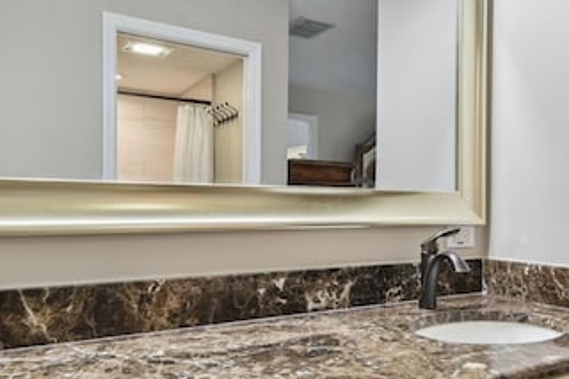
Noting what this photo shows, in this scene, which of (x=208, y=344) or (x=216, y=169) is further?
(x=216, y=169)

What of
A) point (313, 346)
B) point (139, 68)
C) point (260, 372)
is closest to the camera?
point (260, 372)

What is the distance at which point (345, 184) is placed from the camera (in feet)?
5.04

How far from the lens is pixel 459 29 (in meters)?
1.71

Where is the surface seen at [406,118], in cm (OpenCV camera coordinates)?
(38, -22, 166)

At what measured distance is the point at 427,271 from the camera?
1484mm

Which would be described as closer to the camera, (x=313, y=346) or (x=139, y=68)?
(x=313, y=346)

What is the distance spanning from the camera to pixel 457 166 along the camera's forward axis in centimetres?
169

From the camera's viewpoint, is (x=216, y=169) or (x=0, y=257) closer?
(x=0, y=257)

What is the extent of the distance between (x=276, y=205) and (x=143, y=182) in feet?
1.07

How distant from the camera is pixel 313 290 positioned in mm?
1438

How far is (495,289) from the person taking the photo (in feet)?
5.47

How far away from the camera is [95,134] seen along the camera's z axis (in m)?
1.26

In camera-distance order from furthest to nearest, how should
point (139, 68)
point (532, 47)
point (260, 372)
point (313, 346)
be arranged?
point (532, 47) > point (139, 68) > point (313, 346) > point (260, 372)

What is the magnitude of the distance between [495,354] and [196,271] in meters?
0.70

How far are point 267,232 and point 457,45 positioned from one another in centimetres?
89

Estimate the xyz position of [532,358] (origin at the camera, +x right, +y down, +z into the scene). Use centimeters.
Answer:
(47, 32, 96)

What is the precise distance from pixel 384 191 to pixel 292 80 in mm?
408

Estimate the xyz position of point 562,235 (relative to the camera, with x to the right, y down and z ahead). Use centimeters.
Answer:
(80, 13, 146)

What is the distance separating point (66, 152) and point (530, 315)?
1.19m

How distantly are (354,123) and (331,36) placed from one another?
0.83 ft

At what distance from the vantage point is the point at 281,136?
1465 mm

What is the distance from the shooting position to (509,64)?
5.46 feet
